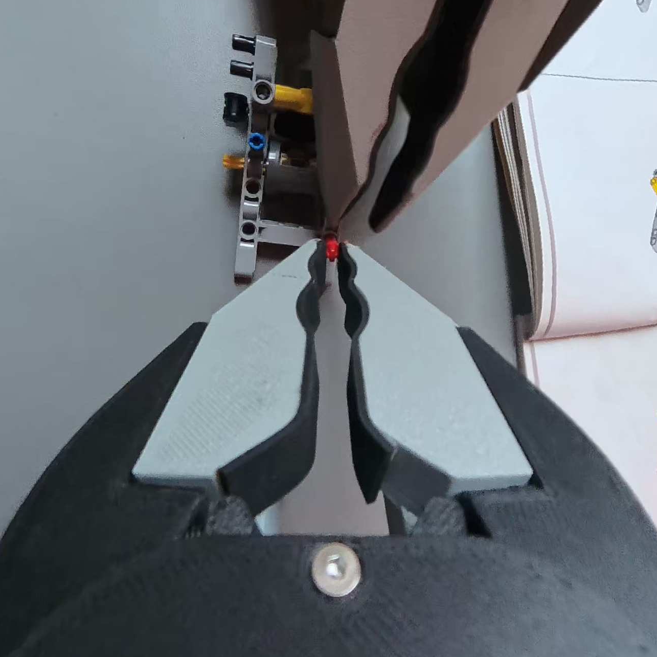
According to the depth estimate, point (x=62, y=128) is 0.15m from the camera.
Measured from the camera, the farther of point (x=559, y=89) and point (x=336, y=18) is point (x=559, y=89).
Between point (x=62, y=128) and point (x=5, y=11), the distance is 0.05m.
